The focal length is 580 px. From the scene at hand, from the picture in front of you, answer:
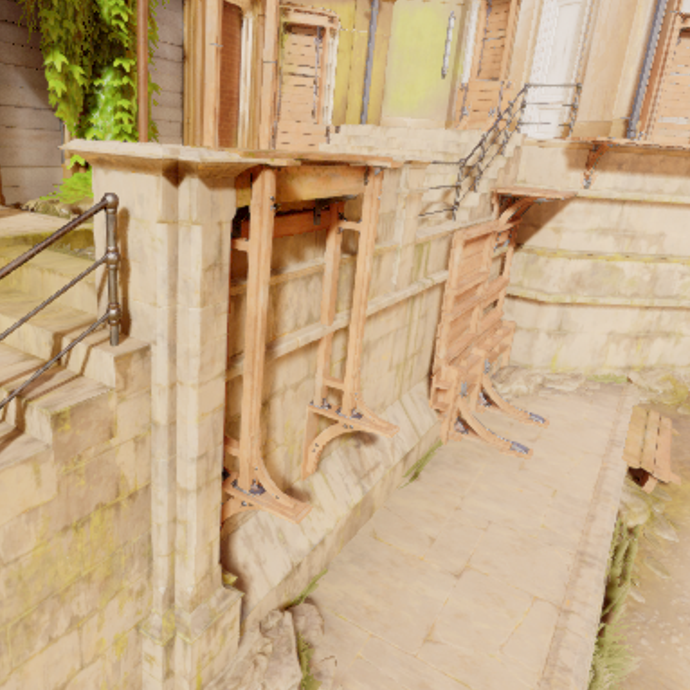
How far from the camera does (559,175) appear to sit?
12049mm

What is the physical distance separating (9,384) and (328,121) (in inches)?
484

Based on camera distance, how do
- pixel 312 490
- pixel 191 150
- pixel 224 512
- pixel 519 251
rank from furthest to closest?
pixel 519 251 > pixel 312 490 > pixel 224 512 > pixel 191 150

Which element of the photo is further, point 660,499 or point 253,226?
point 660,499

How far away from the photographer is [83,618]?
387 centimetres

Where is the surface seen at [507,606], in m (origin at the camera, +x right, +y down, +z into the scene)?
(1.74, 2.86, 6.63)

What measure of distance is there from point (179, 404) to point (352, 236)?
124 inches

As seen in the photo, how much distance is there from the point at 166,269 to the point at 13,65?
6.34 m

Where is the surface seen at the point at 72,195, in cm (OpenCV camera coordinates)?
(-407, -223, 816)

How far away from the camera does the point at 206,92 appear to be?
11.1 metres

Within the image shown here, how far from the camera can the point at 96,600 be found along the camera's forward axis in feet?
12.9

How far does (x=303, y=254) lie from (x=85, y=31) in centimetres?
581

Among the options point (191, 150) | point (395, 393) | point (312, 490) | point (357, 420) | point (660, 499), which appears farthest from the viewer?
point (660, 499)

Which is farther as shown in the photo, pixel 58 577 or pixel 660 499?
pixel 660 499

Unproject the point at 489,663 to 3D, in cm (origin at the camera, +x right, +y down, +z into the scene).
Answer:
(136, 309, 586)

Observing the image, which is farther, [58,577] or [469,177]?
[469,177]

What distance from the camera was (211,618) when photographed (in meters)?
4.64

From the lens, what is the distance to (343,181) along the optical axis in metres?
5.01

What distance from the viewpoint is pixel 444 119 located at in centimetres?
1810

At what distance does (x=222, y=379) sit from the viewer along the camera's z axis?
4171 mm

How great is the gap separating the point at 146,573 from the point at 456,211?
25.6ft

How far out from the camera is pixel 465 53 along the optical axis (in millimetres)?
17300

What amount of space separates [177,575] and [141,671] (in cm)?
88
